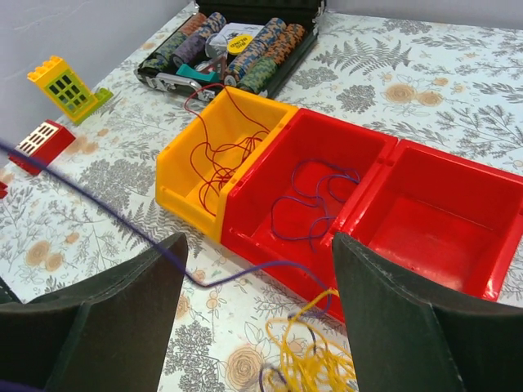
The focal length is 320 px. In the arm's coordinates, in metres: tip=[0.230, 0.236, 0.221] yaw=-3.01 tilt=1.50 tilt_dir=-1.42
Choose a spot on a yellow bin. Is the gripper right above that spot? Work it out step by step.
Yellow bin: at (182, 189)
Where the gripper would land: (315, 339)
Offset right in the image ≈ -0.156 m
Offset up in the image ≈ 0.188 m
Image right, in the arm's axes = (cos(yaw), sin(yaw)) = (cos(-3.01), sin(-3.01)) = (-0.991, -0.131)
Image up, in the arm's axes = (-sin(yaw), cos(yaw)) = (0.131, -0.991)
Move = offset right × image right + offset up × image up = -0.156 × (-0.991, -0.131) + 0.188 × (0.131, -0.991) = (0.179, -0.166) m
Target = tip + move = (0.230, 0.236) + (0.179, -0.166) = (0.409, 0.070) m
Length of the move = √(0.179² + (-0.166)²) = 0.244 m
Lined up (within 0.02 m)? 0.244 ≥ 0.02, so no
